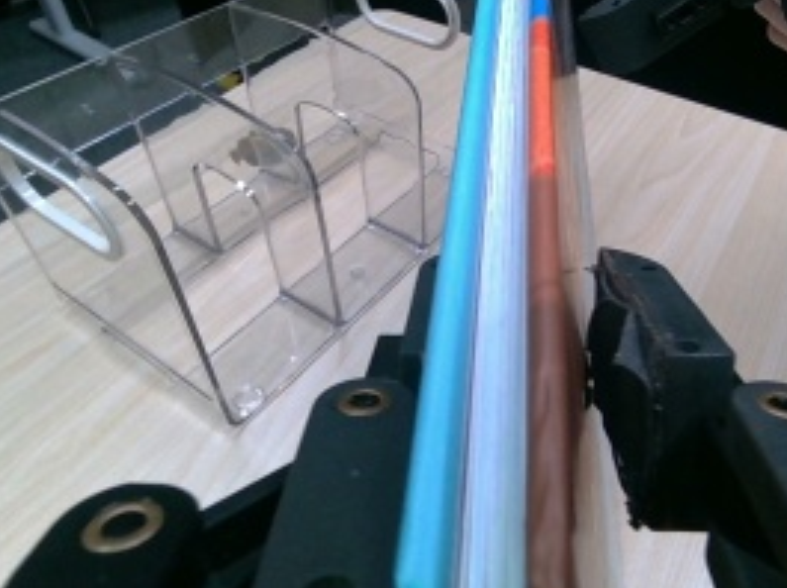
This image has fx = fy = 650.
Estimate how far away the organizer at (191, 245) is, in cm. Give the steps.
Real span: about 20.2 cm
Edge pixels: (196, 16), (322, 346)
Span in pixels = sqrt((322 - 196)^2 + (346 - 16)^2) = 353 px
Distance from the camera = focal length * real span / span in pixels = 650 * 20.2 / 353 = 37.2 cm
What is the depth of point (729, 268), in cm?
41.7
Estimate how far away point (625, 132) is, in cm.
52.3
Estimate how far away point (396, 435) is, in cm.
6.9
